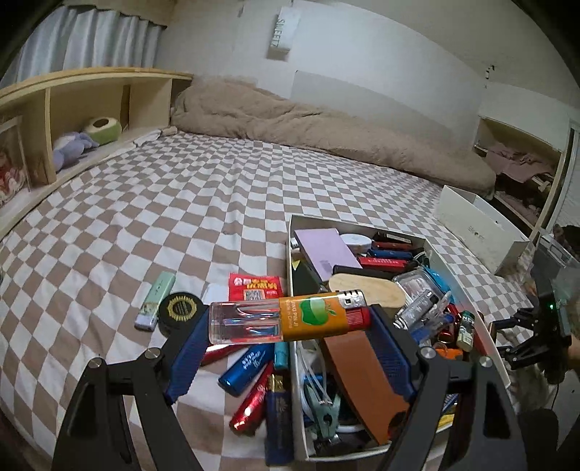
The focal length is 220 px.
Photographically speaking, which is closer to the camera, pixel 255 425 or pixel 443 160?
pixel 255 425

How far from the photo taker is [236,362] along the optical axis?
0.183 metres

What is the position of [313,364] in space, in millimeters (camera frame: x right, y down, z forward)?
(22, 96, 167)

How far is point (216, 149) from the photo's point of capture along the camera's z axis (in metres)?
0.700

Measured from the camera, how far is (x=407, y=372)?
5.8cm

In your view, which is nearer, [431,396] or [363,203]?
[431,396]

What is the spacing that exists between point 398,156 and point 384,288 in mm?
973

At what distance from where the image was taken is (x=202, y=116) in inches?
32.30

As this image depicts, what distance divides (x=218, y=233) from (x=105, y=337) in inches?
9.30

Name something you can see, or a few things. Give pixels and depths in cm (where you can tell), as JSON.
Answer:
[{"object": "mint lighter", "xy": [156, 301], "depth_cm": 20.4}, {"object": "white box", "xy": [479, 225], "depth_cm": 45.5}, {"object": "black round tin", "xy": [181, 310], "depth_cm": 19.9}, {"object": "white container", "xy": [292, 261]}, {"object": "wooden shelf", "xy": [73, 109]}, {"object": "red packet", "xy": [256, 286], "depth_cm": 26.3}]

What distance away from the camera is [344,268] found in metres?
0.245

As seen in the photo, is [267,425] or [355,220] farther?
[355,220]

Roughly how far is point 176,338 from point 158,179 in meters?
0.497

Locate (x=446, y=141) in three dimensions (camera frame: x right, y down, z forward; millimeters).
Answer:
(1144, -772, 1162)

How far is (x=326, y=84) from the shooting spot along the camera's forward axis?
3.330 ft

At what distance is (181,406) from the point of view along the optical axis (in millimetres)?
134

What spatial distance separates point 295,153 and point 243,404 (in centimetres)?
85.9

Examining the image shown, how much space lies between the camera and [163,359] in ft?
0.204
